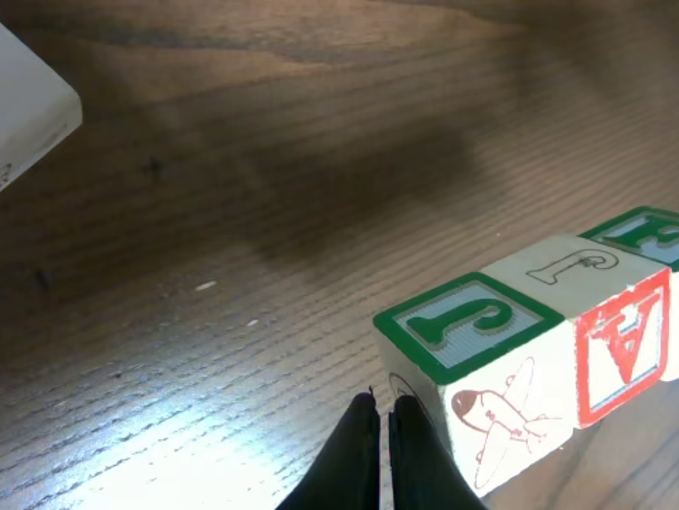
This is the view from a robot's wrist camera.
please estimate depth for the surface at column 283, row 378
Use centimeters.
About 14.8 centimeters
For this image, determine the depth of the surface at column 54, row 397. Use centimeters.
About 12.1 centimeters
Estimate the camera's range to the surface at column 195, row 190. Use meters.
About 0.134 meters
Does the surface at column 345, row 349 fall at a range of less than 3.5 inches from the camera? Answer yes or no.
No
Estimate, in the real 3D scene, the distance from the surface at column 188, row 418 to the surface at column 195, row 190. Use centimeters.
About 6.5 centimeters
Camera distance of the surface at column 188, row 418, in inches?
About 5.3 inches
